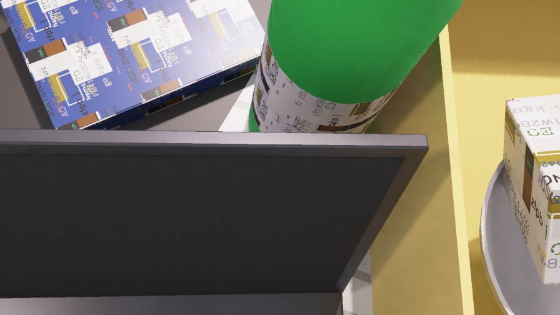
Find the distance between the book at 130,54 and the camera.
47.5 cm
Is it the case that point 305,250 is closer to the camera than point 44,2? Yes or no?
yes
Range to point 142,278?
41.1 cm
